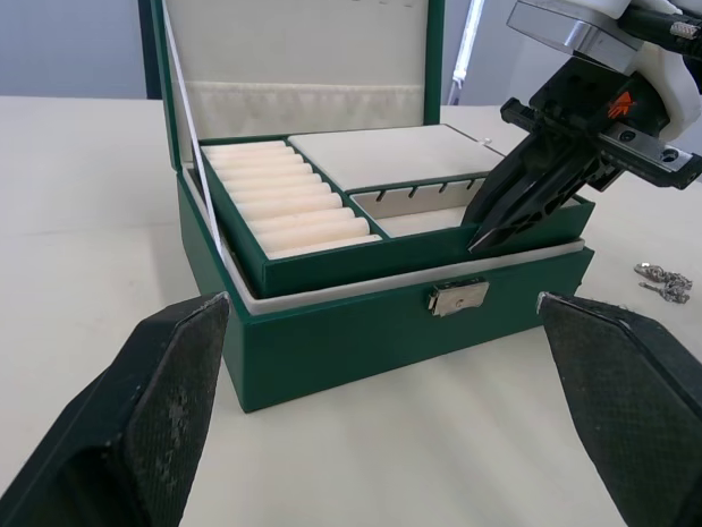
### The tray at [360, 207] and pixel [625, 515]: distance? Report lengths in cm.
Best guess: 19.4cm.

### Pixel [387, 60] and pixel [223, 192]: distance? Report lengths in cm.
Best guess: 20.4cm.

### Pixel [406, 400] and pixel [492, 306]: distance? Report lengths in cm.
Best guess: 7.2cm.

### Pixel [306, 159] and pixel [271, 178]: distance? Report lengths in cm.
Best guess: 3.9cm.

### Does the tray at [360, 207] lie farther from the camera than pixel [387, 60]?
Nope

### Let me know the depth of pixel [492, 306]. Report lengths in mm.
Close to 255mm.

